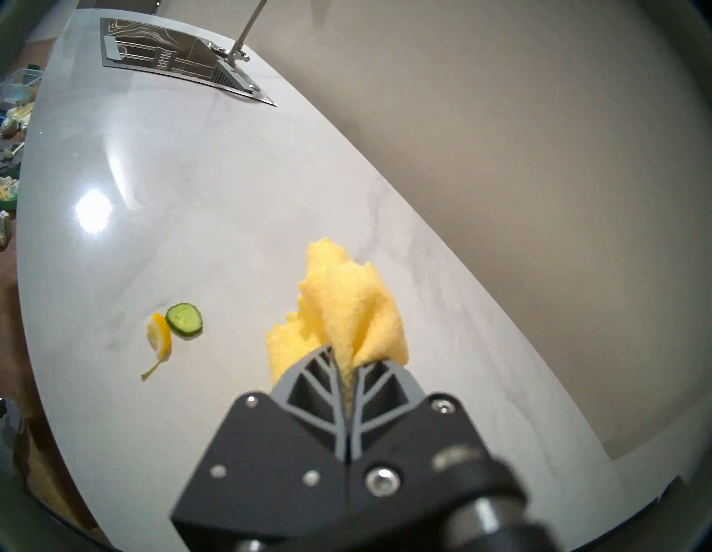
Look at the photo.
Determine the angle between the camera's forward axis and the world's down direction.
57°
